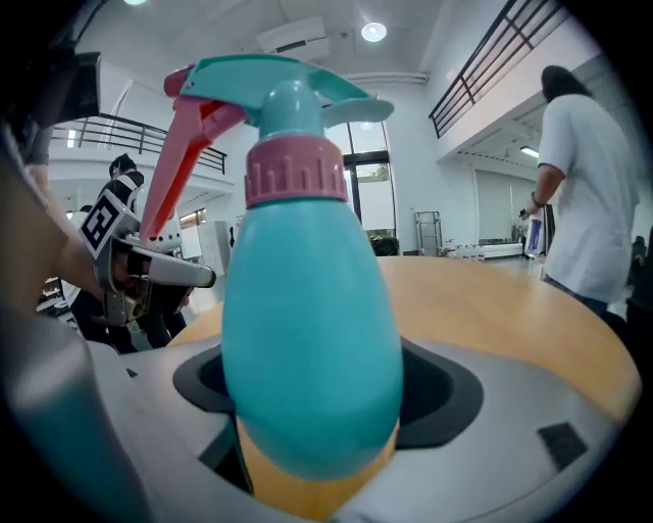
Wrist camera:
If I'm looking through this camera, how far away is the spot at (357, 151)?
The depth is 326.3cm.
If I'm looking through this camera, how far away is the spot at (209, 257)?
The depth is 396.8cm.
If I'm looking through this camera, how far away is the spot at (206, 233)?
The depth is 379.7cm.
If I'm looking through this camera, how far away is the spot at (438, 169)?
The depth is 275.8cm.
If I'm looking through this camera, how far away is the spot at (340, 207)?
The depth is 13.8cm.
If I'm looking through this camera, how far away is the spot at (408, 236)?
The depth is 331.9cm.
